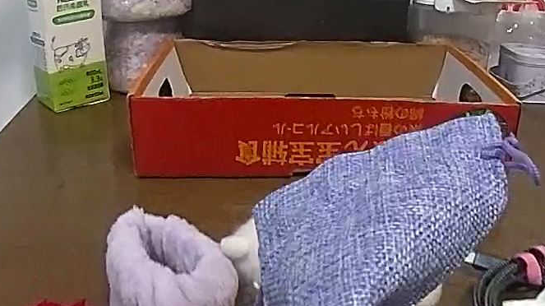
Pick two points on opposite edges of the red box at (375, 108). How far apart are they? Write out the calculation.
True size ≈ 32.2 cm
Edges: (129, 108), (519, 108)
Size in pixels = 519 - 129 = 390 px
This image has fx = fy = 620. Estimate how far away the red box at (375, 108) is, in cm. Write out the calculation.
Distance from the camera = focal length × true size / size in pixels = 620 × 32.2 / 390 = 51.2 cm
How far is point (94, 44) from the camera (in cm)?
65.3
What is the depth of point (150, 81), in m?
0.535
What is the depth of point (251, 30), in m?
0.701
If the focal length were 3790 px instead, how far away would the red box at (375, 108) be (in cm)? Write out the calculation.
Distance from the camera = focal length × true size / size in pixels = 3790 × 32.2 / 390 = 312.9 cm
